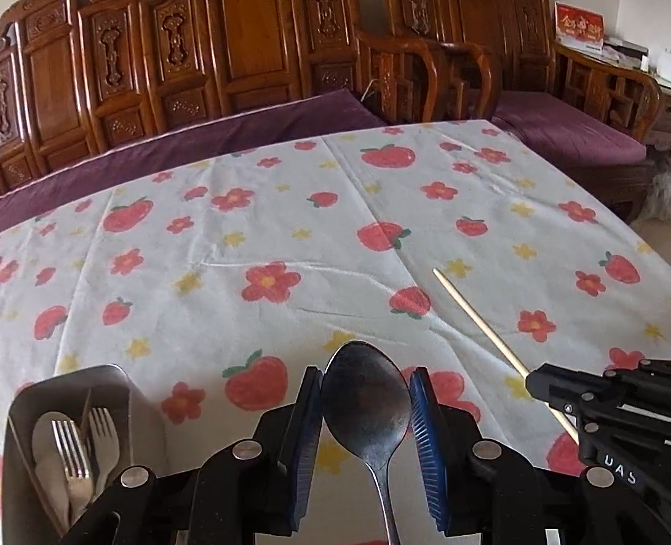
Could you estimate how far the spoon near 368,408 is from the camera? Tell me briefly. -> The spoon near 368,408 is at a depth of 112 millimeters.
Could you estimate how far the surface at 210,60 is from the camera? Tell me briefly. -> The surface at 210,60 is at a depth of 1000 millimeters.
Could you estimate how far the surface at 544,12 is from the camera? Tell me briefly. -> The surface at 544,12 is at a depth of 1075 millimeters.
